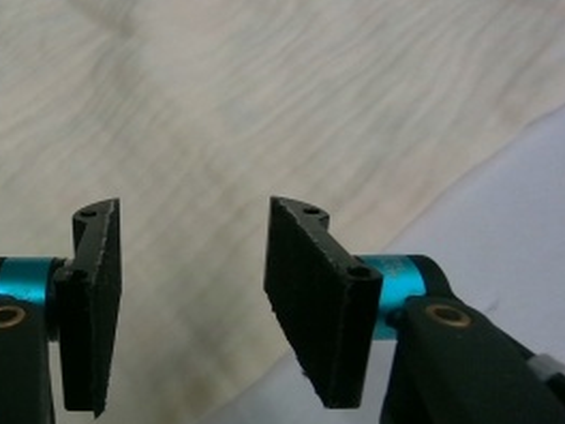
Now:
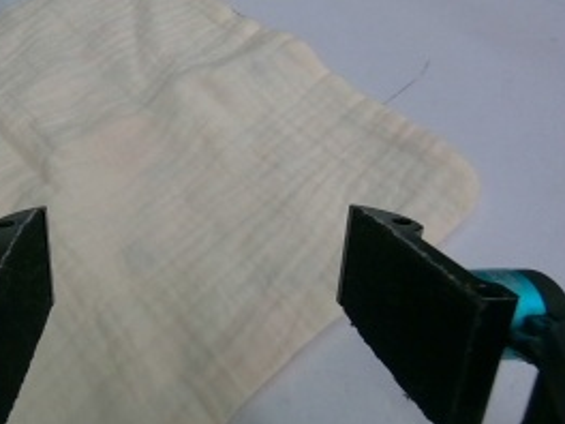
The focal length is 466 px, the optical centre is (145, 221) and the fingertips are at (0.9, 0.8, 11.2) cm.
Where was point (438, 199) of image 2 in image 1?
out of view
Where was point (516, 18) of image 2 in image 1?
out of view
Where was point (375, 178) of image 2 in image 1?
[497, 33]
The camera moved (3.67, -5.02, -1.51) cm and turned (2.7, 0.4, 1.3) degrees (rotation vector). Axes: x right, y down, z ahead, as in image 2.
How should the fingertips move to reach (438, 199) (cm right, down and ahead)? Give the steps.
In image 1: out of view, so can't triangulate
Depth by eye ≈ 19.4 cm
Right of the camera = (x − centre x) × depth ÷ focal length = (438 − 145) × 19.4 ÷ 466 = 12.2 cm
Down from the camera = (y − centre y) × depth ÷ focal length = (199 − 221) × 19.4 ÷ 466 = -0.9 cm
From the fingertips = (right, down, depth) − fingertips = (12.2, -0.9, 19.4) − (0.9, 0.8, 11.2) = (11.3, -1.7, 8.2) cm
Between the fingers? no
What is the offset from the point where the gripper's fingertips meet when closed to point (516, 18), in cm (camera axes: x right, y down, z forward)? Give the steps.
In image 1: out of view, so can't triangulate
Depth by eye ≈ 24.5 cm
Right of the camera ≈ 19.7 cm
Down from the camera ≈ -10.8 cm
From the fingertips = (right, down, depth) − fingertips = (19.7, -10.8, 24.5) − (0.9, 0.8, 11.2) = (18.8, -11.6, 13.3) cm
Between the fingers? no
